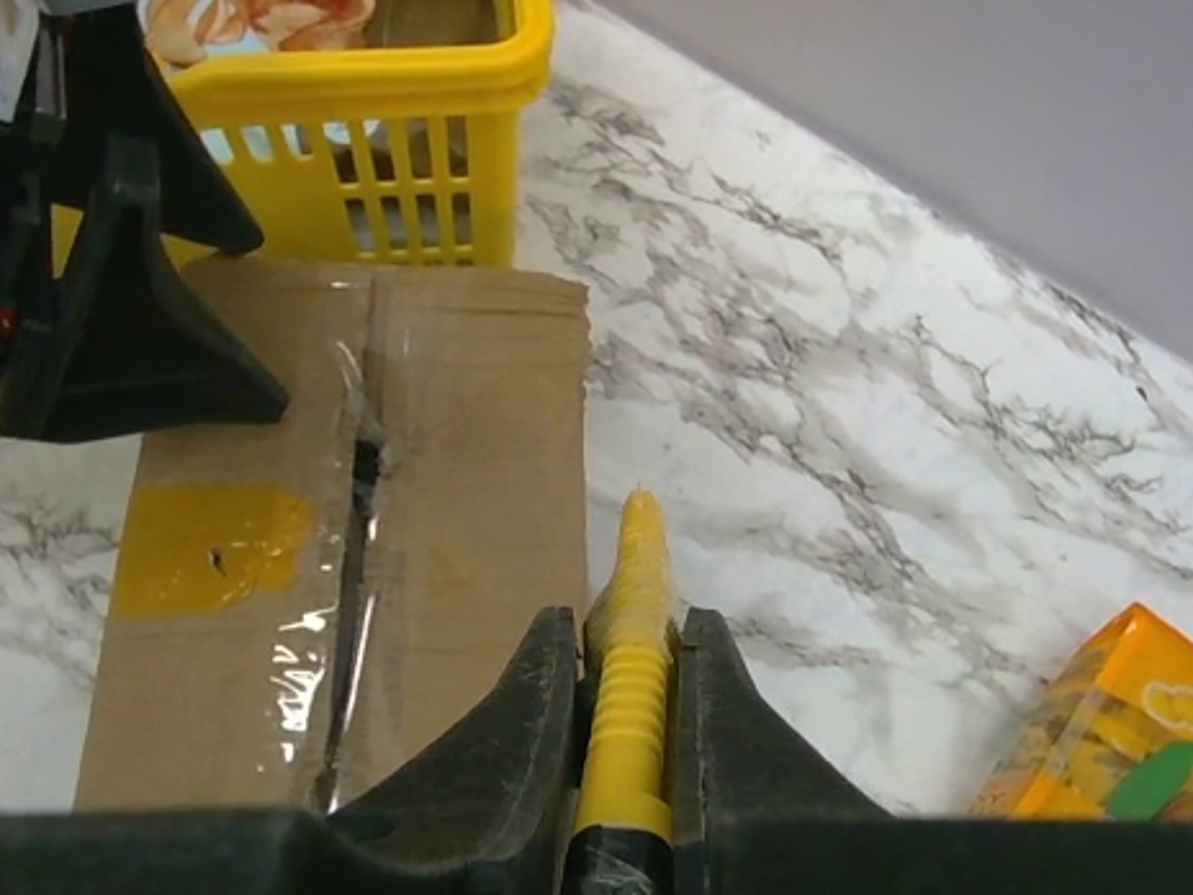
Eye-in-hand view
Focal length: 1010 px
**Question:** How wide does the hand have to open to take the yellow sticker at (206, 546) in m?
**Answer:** Around 0.057 m.

